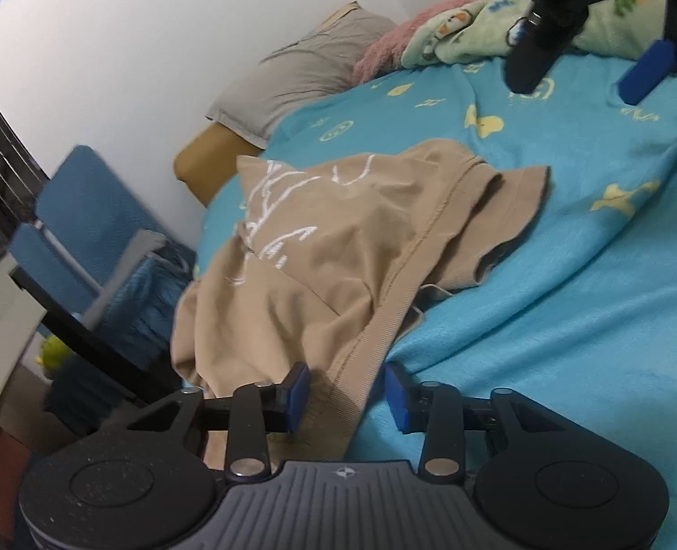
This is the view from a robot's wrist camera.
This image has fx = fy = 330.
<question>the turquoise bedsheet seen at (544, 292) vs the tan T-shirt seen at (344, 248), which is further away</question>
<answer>the tan T-shirt</answer>
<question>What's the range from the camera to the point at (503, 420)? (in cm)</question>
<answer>The depth is 7.4 cm.</answer>
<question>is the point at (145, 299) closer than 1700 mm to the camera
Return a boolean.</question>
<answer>True</answer>
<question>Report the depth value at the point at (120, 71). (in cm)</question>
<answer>Its depth is about 81.4 cm.</answer>
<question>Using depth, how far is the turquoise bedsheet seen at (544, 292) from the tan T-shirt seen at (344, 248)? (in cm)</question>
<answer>That's roughly 11.3 cm.</answer>
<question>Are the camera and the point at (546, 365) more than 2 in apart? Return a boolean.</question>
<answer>True</answer>
